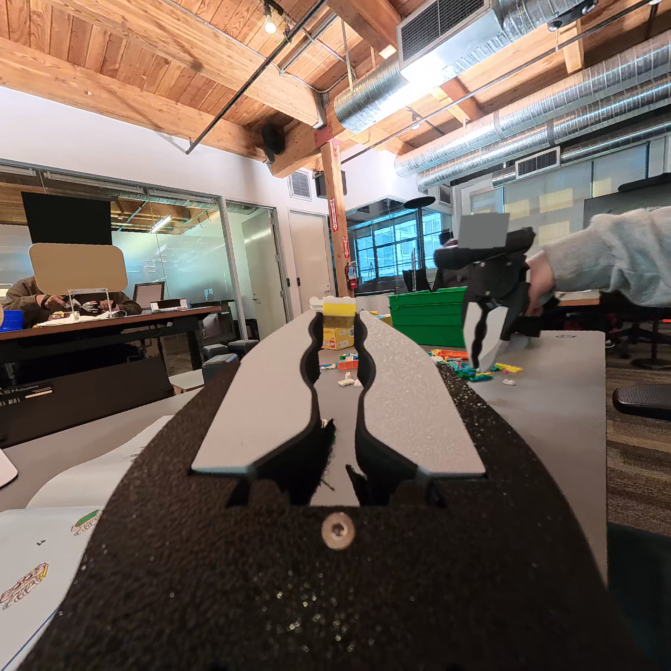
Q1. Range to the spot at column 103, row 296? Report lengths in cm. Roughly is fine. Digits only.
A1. 153

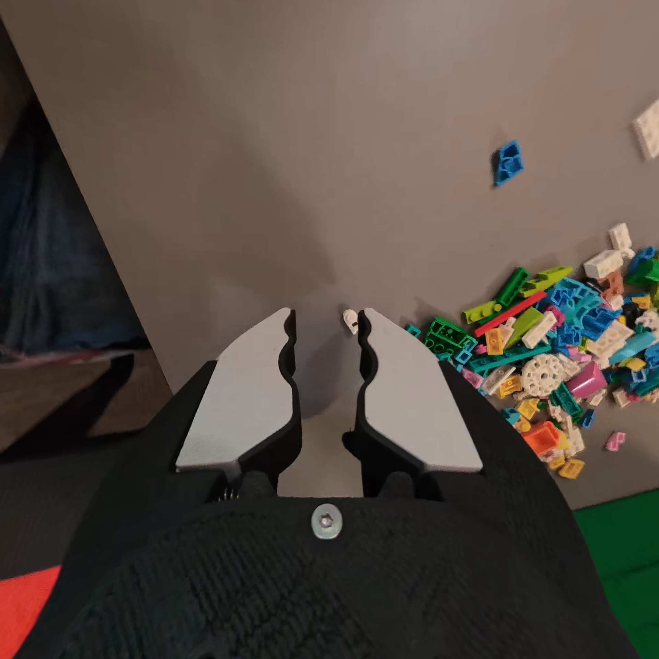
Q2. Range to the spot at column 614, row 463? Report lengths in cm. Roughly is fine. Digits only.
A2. 24

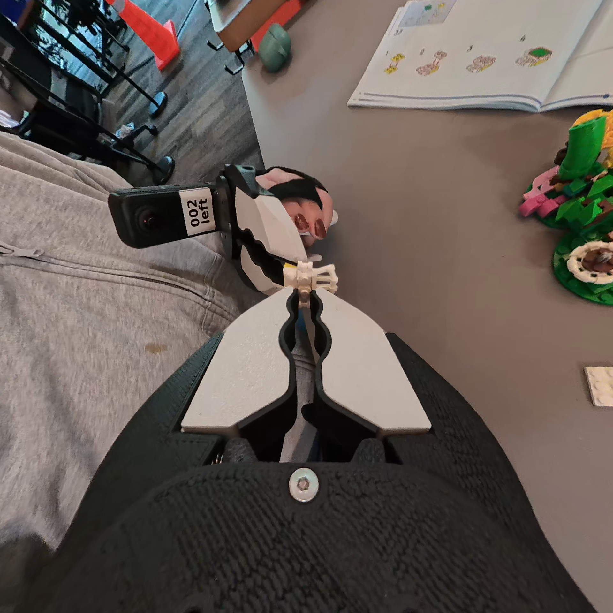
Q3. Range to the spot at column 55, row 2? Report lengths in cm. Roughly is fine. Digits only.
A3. 271

